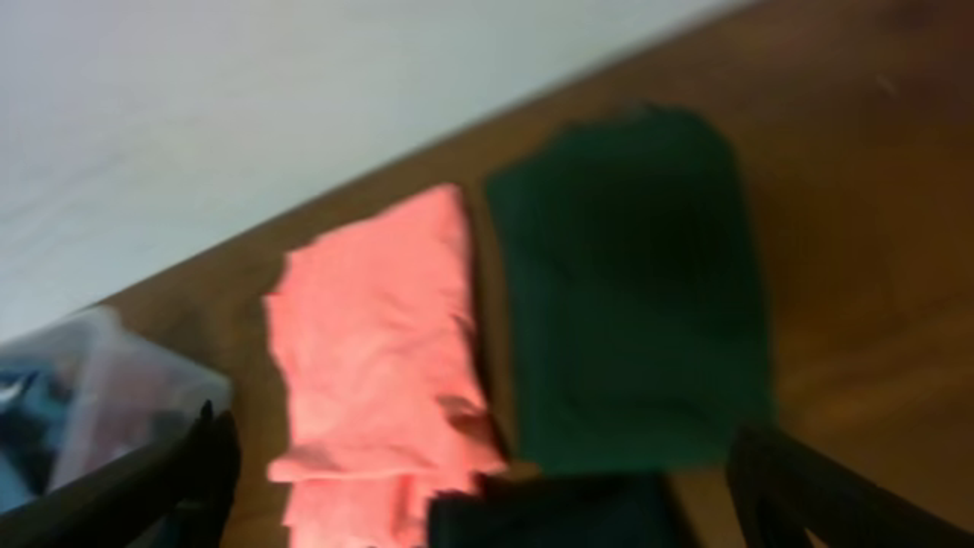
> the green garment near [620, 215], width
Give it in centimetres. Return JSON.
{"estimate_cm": 16.0}
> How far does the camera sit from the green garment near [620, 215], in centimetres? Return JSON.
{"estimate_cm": 33.2}
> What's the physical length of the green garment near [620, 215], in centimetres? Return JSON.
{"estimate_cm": 23.1}
